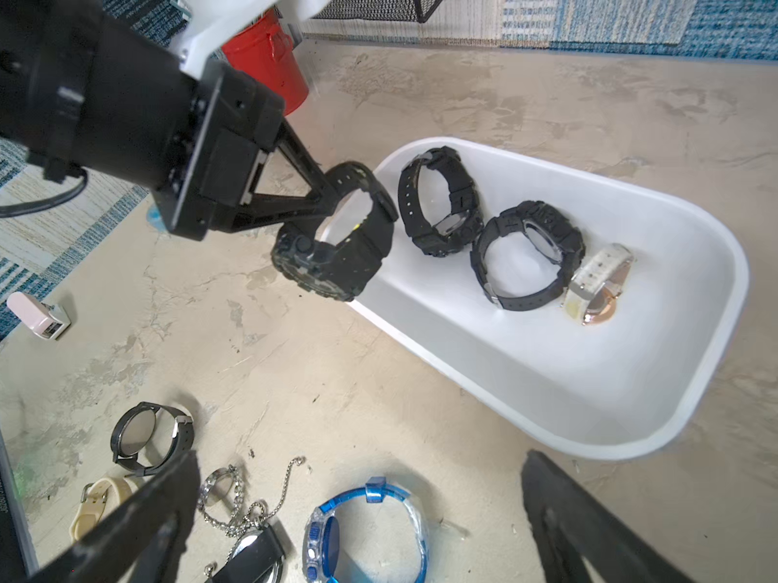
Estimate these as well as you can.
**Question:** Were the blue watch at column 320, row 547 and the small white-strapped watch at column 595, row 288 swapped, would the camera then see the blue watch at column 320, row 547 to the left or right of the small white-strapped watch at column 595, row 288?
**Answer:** right

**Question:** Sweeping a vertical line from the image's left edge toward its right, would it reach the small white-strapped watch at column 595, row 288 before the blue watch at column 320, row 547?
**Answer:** no

